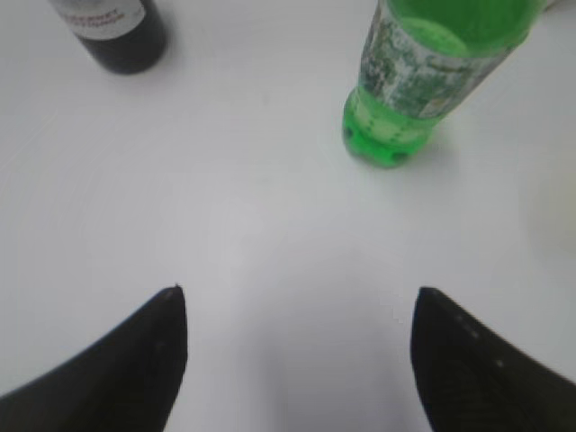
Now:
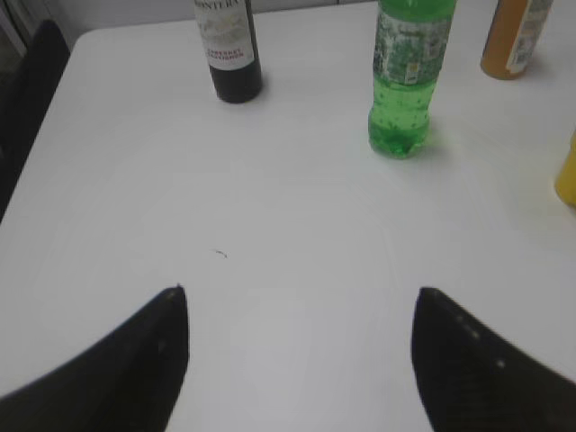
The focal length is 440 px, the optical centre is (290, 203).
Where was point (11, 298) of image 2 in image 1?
out of view
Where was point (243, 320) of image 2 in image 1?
out of view
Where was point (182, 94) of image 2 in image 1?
[37, 62]
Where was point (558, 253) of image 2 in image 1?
out of view
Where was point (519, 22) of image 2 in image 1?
out of view
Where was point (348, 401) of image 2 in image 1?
out of view
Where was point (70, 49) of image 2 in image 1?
out of view
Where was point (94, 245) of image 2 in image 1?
out of view
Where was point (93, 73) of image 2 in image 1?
out of view
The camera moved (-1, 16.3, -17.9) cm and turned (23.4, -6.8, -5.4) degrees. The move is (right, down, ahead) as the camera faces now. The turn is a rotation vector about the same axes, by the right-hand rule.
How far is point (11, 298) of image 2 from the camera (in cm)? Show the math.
Same point in image 1: out of view, so can't triangulate
Estimated depth: about 39.4 cm
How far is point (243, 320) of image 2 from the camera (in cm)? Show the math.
Same point in image 1: out of view, so can't triangulate
Estimated depth: about 37.0 cm
